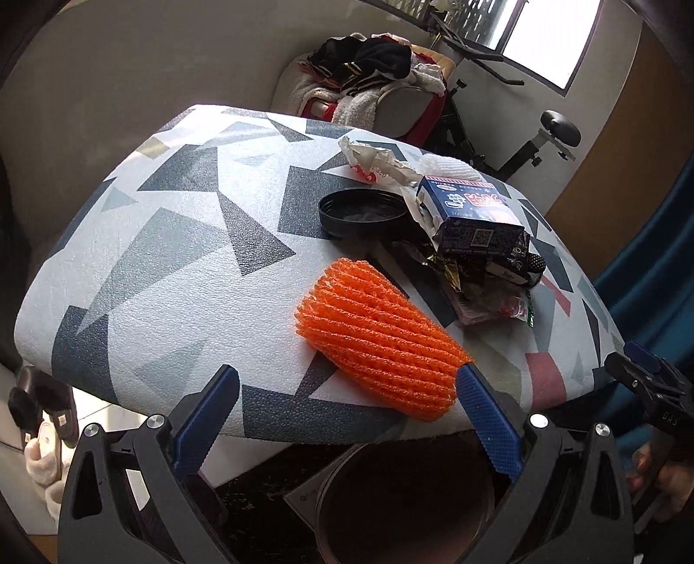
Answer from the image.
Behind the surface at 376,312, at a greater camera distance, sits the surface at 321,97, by 649 millimeters.
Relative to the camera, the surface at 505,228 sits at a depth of 204 millimeters.
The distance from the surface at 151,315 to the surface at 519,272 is 333 millimeters.
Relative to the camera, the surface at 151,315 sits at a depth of 165 millimeters.
